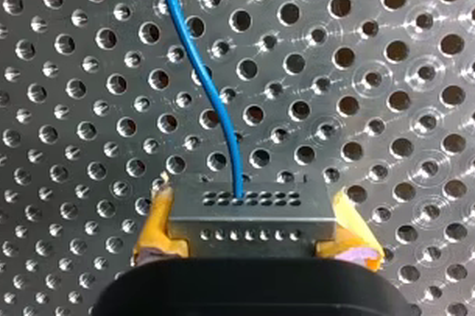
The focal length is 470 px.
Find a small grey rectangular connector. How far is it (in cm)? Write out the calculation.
Location: (273, 223)
Edges: (170, 218), (335, 220)
Size in the image = sqrt((335 - 170)**2 + (220 - 218)**2) = 165 px
Physical size ~ 4.3 cm
Distance from the camera = focal length * physical size / size in the image = 470 * 4.3 / 165 = 12.2 cm
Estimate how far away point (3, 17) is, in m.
0.210
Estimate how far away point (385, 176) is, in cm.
20.2
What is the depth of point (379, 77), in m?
0.191
